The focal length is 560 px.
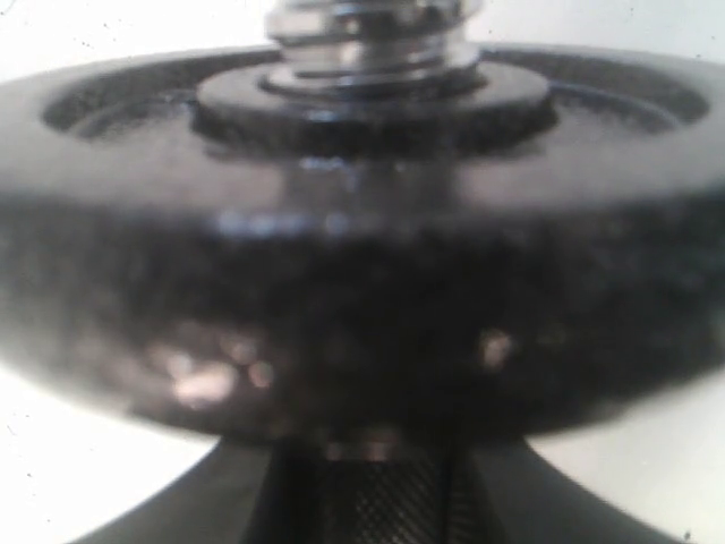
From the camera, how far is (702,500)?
0.14m

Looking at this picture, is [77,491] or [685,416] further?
[77,491]

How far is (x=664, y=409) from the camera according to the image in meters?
0.14

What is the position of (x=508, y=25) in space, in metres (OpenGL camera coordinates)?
(0.040, 0.059, -0.150)

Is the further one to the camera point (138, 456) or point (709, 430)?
point (138, 456)

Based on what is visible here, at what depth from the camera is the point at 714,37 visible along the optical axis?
135 millimetres

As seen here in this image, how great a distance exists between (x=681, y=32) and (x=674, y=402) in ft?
0.30

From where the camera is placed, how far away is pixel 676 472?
0.473 ft

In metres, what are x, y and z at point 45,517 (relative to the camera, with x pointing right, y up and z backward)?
(-0.117, -0.101, -0.210)

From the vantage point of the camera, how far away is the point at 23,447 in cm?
21.2

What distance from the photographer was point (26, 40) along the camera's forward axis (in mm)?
201

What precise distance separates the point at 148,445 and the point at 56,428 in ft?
0.14

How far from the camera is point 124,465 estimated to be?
0.20m

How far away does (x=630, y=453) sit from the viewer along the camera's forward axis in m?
0.15

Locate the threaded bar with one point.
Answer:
(363, 34)

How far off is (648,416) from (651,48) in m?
0.09
